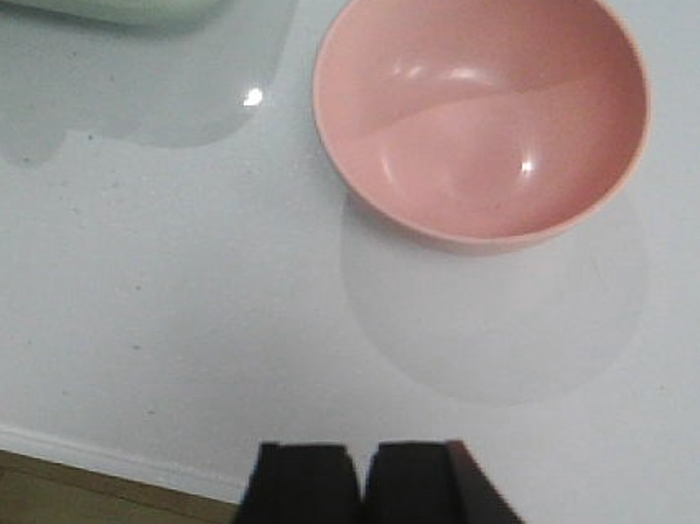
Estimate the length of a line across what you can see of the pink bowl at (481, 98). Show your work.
True span ≈ 13.2 cm
Edges: (331, 24), (628, 173)
Span in the image = √((628 - 331)² + (173 - 24)²) = 332 px
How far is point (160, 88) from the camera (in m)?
0.394
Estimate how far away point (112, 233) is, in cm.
36.8
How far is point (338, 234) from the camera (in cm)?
36.9
